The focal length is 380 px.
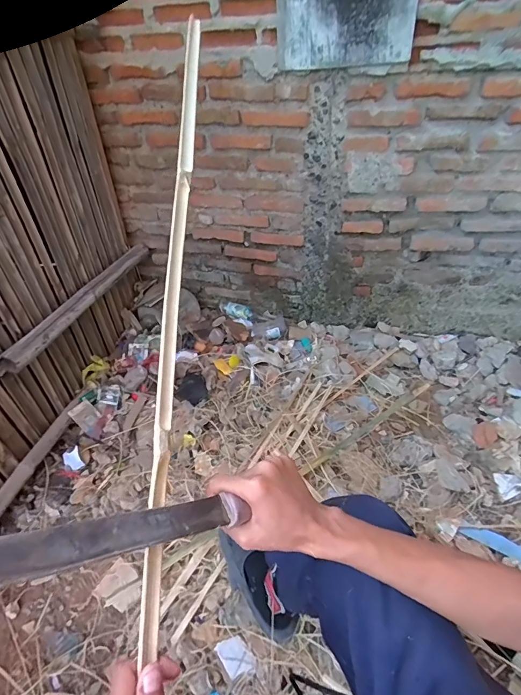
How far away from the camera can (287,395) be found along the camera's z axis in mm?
1371

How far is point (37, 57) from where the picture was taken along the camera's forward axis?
1070mm

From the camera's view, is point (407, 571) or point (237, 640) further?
point (237, 640)

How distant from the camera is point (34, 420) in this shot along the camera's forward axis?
1188 mm

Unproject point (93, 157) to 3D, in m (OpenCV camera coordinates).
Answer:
(-0.589, -0.670, 1.343)

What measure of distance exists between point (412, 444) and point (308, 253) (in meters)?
0.79

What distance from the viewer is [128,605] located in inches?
35.49

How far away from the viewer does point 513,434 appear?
126.7cm

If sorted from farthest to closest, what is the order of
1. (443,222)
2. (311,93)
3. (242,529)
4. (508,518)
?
(443,222) > (311,93) > (508,518) > (242,529)

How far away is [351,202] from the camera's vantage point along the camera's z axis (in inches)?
53.41

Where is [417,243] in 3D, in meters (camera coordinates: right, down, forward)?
(0.592, -0.393, 1.441)

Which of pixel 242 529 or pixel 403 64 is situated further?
pixel 403 64

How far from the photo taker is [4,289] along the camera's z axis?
104.7cm

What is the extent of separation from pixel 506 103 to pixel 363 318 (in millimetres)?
842

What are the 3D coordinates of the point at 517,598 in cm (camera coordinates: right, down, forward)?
(26.2, 25.6, 38.9)

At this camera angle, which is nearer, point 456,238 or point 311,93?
point 311,93

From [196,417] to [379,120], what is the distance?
1125mm

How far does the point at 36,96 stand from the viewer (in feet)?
3.57

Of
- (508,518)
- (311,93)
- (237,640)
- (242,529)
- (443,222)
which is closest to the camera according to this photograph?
(242,529)

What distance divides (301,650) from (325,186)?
1336 mm

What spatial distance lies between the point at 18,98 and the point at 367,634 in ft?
4.60

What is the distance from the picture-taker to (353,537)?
1.342 feet

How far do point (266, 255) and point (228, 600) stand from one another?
116.9cm
